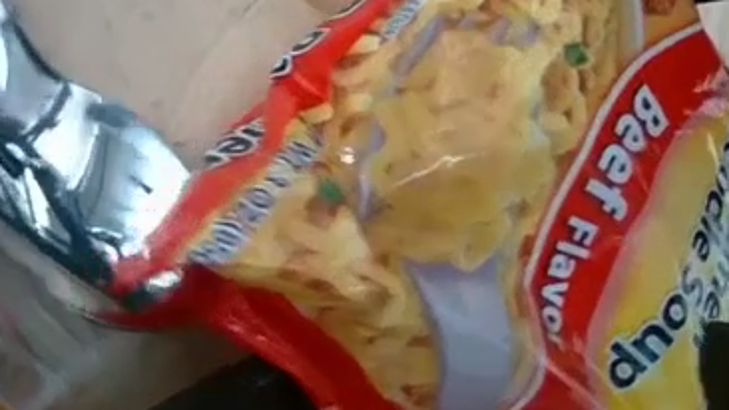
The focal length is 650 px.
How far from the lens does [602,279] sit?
9.8cm

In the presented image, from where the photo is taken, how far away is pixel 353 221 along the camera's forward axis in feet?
0.277

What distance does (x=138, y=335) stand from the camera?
4.07 inches

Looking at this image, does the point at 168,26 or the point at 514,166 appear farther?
the point at 168,26

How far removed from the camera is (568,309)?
95 millimetres

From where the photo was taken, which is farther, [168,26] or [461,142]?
[168,26]

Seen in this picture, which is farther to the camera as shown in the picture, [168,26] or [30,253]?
[168,26]

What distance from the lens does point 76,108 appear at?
10.1 cm

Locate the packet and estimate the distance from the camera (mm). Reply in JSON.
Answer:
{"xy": [492, 213], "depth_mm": 92}

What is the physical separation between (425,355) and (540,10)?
0.190 feet

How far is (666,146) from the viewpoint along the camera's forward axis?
0.109 m

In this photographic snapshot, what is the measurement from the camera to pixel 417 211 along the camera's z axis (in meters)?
0.088

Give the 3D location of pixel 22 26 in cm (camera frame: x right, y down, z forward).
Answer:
(-5.0, -2.6, 10.5)

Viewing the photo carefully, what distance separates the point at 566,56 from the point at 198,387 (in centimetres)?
7.4

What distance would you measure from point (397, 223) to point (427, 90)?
21 mm

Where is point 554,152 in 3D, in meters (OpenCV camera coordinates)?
(0.030, -0.008, 0.098)

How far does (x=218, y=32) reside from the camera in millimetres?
119

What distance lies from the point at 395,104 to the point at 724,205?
0.222 ft
